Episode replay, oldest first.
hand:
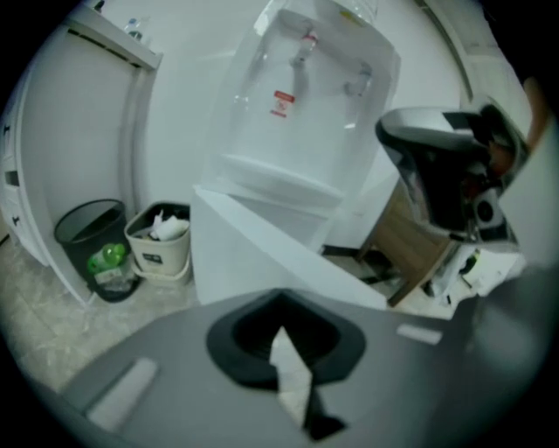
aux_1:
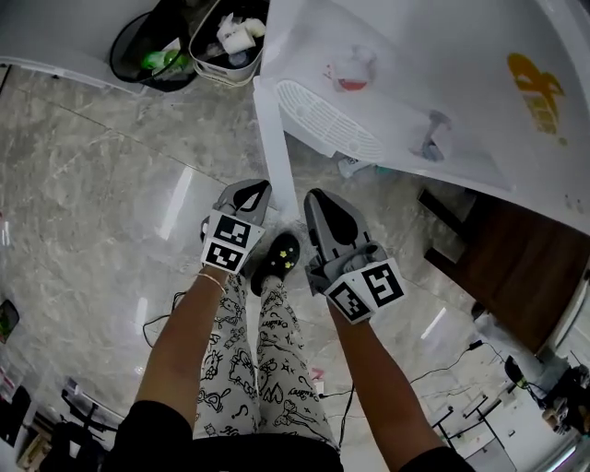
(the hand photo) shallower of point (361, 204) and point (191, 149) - Point (191, 149)
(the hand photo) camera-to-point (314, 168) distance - 229mm
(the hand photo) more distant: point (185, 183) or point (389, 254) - Point (389, 254)
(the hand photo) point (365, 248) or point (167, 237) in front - Point (167, 237)
